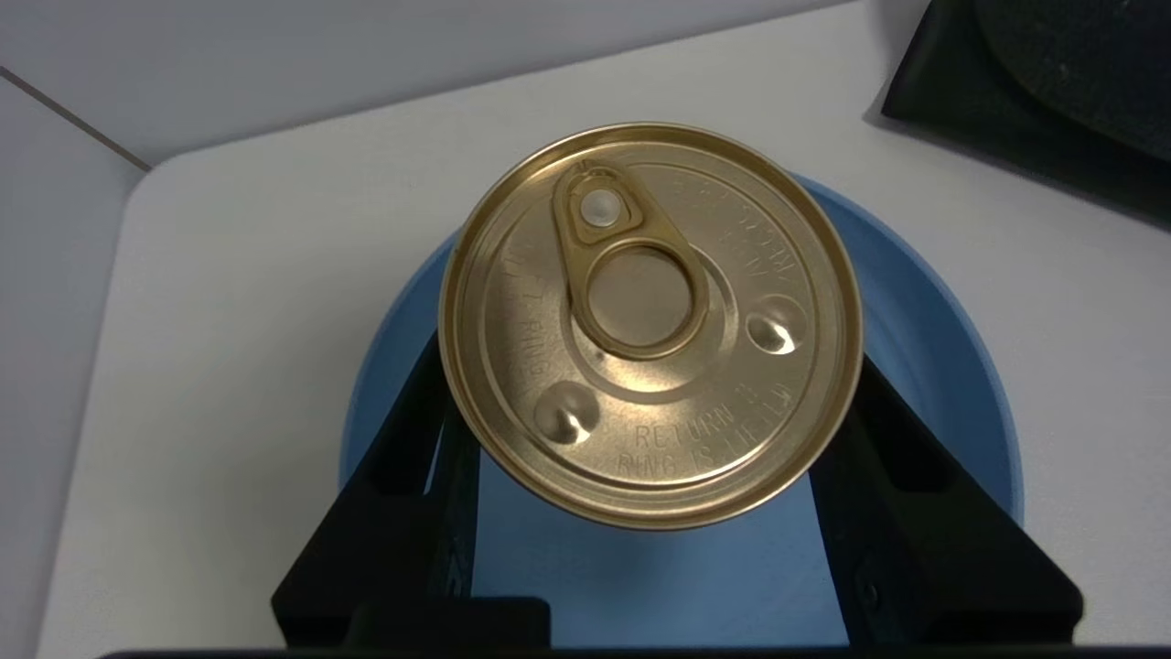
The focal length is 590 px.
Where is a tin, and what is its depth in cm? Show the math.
Pixel: (652, 305)
Opposite edges: (439, 326), (861, 326)
Apparent span = 861 - 439 = 422 px
True span ~ 6.8 cm
Distance from the camera = focal length * true span / apparent span = 590 * 6.8 / 422 = 9.5 cm
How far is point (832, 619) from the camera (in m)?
0.174
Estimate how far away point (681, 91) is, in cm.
26.0
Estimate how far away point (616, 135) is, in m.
0.104
